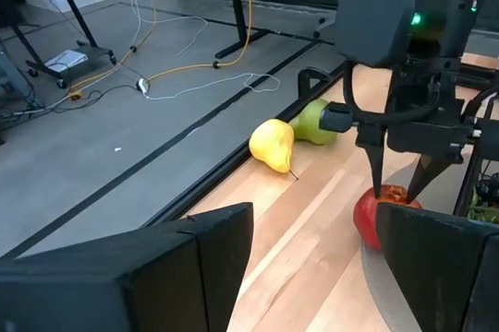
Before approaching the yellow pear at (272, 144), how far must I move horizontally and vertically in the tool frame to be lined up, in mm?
You'd move 38mm left and 77mm down.

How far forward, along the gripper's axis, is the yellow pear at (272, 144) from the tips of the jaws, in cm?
39.5cm in the pointing direction.

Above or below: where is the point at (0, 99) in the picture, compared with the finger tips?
The point at (0, 99) appears above the finger tips in the picture.

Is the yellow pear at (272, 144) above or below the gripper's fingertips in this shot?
In the shot, the yellow pear at (272, 144) is above the gripper's fingertips.

